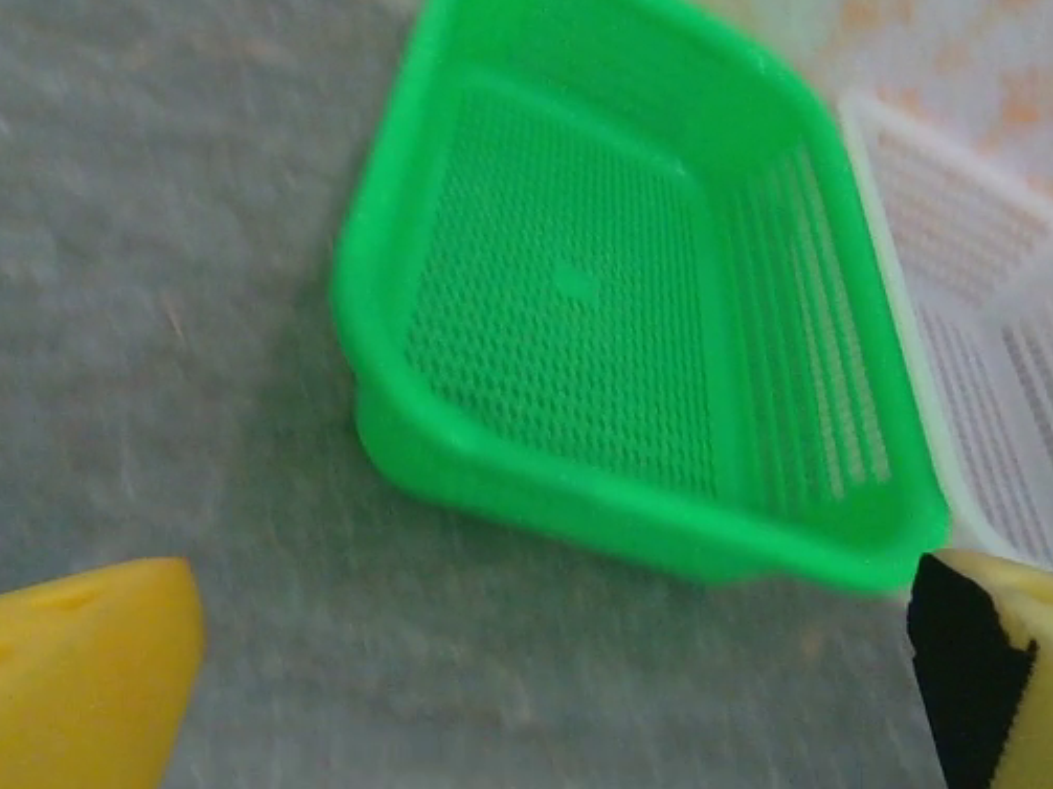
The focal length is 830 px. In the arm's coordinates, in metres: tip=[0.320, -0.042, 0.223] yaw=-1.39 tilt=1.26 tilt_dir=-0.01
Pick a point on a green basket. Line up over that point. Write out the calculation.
Green basket: at (593, 310)
Spot straight below the gripper: below the picture
Offset right in the picture ≈ 0.139 m
Offset up in the picture ≈ 0.258 m
Picture right, in the arm's axes = (cos(yaw), sin(yaw)) = (cos(-1.39), sin(-1.39)) = (0.180, -0.984)
Picture up, in the arm's axes = (-sin(yaw), cos(yaw)) = (0.984, 0.180)
Move = offset right × picture right + offset up × picture up = 0.139 × (0.180, -0.984) + 0.258 × (0.984, 0.180) = (0.279, -0.090) m
Goal = tip + move = (0.320, -0.042) + (0.279, -0.090) = (0.599, -0.132) m
Length of the move = √(0.279² + (-0.090)²) = 0.293 m
Lined up before moving (within 0.02 m)? 0.293 ≥ 0.02, so no
